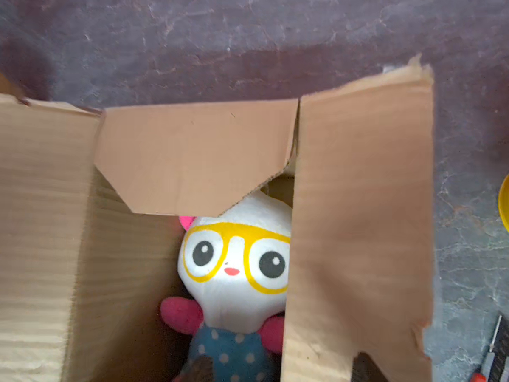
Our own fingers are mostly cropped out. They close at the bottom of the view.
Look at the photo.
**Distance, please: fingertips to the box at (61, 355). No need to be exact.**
150 millimeters.

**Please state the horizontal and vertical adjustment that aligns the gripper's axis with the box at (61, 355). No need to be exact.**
Left by 126 millimeters and down by 60 millimeters.

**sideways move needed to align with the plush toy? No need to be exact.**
Left by 33 millimeters.

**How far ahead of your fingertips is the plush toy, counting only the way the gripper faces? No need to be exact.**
128 millimeters.

